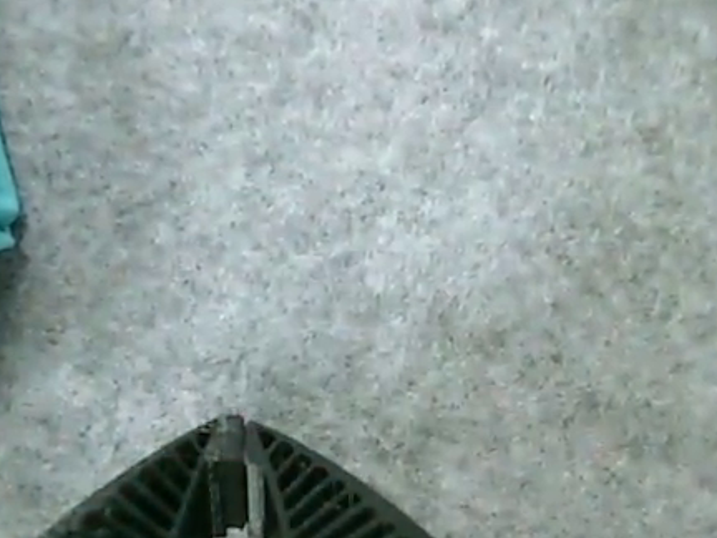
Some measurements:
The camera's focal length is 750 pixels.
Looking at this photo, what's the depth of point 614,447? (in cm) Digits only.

14.2

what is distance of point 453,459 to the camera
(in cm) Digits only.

13.8

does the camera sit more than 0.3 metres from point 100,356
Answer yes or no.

No.

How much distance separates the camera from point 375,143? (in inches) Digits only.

5.4

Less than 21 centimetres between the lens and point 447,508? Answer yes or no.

Yes.

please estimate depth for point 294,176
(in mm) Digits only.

135

